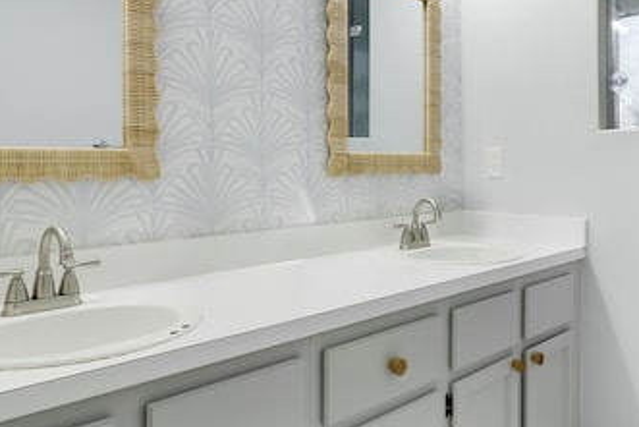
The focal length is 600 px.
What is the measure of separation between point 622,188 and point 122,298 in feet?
5.48

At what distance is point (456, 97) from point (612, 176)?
75 centimetres

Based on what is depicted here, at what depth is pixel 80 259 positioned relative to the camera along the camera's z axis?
1.50m

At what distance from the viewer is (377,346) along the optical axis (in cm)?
142

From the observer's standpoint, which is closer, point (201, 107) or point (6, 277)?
point (6, 277)

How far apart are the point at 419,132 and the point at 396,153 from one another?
179mm

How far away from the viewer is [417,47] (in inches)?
92.2

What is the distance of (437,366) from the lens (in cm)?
158

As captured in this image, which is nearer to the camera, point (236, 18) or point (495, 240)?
point (236, 18)

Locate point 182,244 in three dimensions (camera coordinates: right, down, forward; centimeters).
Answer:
(-36, 8, 167)

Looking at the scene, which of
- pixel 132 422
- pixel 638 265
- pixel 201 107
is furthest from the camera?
pixel 638 265

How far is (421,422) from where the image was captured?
5.05ft

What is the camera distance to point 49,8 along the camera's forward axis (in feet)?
4.80

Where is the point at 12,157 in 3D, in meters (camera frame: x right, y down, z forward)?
(-0.68, -0.13, 1.41)

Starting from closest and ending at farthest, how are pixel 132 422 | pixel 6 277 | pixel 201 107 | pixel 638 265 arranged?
pixel 132 422, pixel 6 277, pixel 201 107, pixel 638 265

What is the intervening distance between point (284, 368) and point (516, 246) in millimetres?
1237

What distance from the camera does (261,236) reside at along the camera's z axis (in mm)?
1833

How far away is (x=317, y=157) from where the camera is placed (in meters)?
2.02

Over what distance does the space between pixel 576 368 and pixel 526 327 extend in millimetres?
448

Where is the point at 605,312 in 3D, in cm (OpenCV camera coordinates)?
(105, 36, 212)

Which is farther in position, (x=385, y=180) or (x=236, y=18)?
(x=385, y=180)

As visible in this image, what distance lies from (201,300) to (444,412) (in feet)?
2.37

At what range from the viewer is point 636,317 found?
6.68 ft
